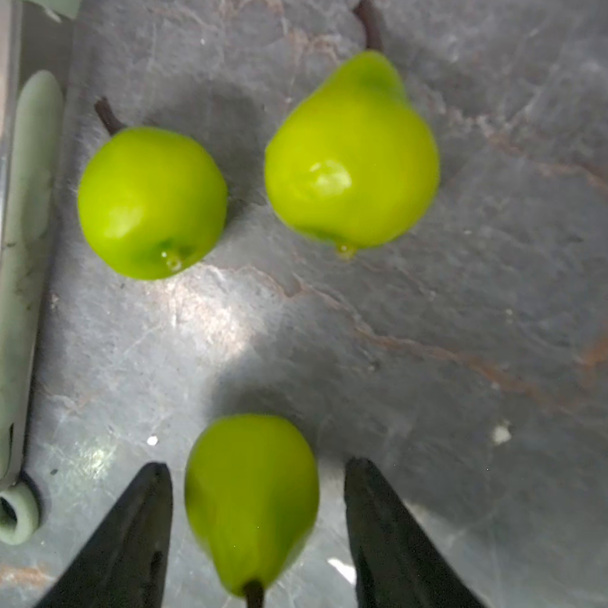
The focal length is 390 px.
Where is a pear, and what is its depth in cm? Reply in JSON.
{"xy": [251, 490], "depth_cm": 8.0}
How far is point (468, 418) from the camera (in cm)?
8.9
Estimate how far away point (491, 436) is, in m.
0.088
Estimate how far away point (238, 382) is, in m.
0.106
